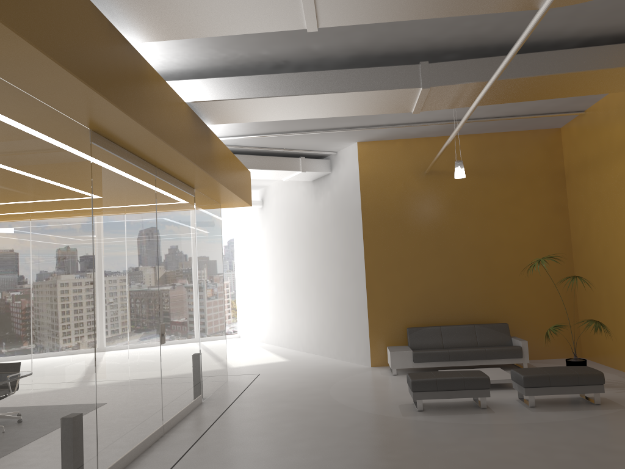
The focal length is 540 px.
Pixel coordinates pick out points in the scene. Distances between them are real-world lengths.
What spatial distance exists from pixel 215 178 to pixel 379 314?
461 centimetres

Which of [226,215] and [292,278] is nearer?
[292,278]

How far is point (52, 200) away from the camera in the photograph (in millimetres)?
4348

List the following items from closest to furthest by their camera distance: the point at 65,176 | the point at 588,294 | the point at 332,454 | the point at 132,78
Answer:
1. the point at 65,176
2. the point at 132,78
3. the point at 332,454
4. the point at 588,294

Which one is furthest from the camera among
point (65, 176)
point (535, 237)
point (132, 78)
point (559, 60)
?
point (535, 237)

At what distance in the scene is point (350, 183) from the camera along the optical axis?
11282mm

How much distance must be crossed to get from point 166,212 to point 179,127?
1363mm

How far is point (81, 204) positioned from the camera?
483cm

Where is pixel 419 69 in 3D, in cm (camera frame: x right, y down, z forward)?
(130, -201, 658)

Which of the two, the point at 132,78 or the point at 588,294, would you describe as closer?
the point at 132,78

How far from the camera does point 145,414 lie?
603 centimetres

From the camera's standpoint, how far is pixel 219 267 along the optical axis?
32.3ft

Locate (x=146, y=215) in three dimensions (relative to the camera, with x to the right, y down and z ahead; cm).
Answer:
(-197, -23, 641)

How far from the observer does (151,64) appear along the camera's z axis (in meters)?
6.64

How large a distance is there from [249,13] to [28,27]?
6.51 feet

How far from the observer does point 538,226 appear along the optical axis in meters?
10.6

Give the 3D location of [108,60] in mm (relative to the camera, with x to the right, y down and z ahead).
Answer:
(-1660, -1412, 4400)

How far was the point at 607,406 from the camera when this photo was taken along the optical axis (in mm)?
6730

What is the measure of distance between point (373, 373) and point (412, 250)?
2529mm

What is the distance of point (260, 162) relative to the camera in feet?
37.0

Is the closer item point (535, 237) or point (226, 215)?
point (535, 237)

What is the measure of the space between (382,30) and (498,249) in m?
5.97

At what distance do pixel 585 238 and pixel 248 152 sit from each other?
6763 millimetres
